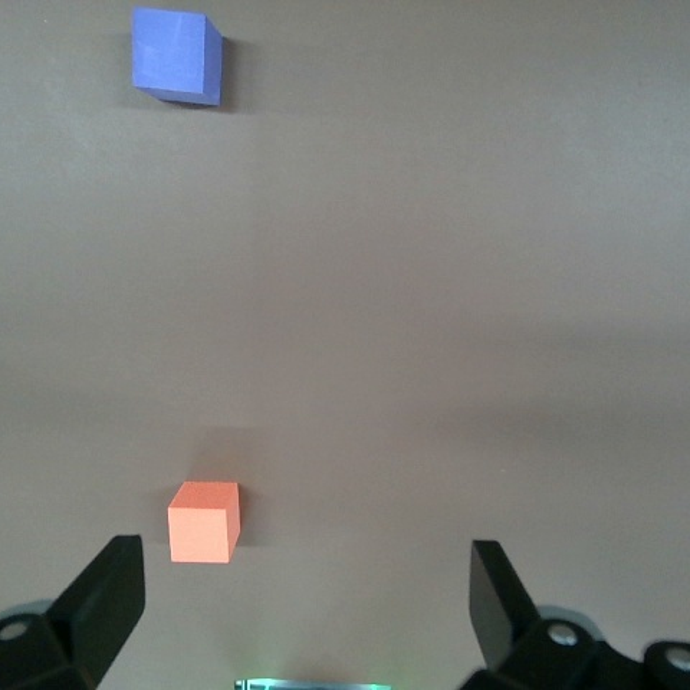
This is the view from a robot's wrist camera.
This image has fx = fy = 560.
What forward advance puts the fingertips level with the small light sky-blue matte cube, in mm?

326 mm

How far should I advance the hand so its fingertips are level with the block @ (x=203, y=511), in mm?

385 mm

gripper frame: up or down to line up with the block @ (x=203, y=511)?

down

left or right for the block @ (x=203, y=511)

left

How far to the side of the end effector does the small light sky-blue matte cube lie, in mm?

left: 127 mm

